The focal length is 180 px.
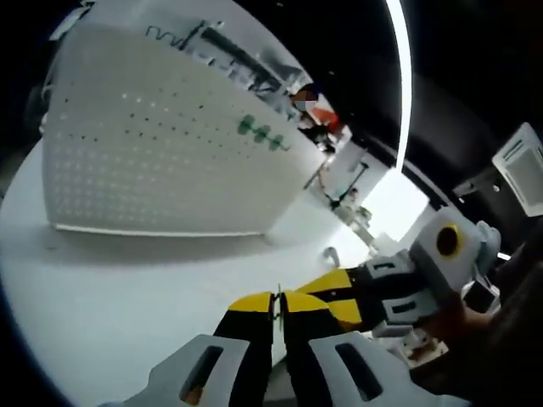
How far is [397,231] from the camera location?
4.201 metres

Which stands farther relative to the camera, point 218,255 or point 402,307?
point 218,255

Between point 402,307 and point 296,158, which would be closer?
point 402,307

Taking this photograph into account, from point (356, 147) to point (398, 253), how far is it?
18.544 ft

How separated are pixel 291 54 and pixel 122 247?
3.557 metres

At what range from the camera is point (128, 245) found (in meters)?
0.287

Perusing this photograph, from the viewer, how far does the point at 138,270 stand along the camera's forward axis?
0.875ft

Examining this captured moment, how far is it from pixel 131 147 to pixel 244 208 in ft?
1.143

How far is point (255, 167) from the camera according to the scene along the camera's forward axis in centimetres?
42.5

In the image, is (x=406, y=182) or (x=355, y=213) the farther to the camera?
(x=406, y=182)

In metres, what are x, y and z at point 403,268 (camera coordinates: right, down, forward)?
(0.121, 0.057, 0.130)

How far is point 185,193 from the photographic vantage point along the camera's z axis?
0.349 m

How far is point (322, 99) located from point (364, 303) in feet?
14.827

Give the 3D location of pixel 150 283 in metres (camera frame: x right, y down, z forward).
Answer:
(-0.237, 0.147, 0.265)

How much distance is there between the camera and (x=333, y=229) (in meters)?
1.436

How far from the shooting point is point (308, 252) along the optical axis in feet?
2.641

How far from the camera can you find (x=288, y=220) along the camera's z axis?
0.965m
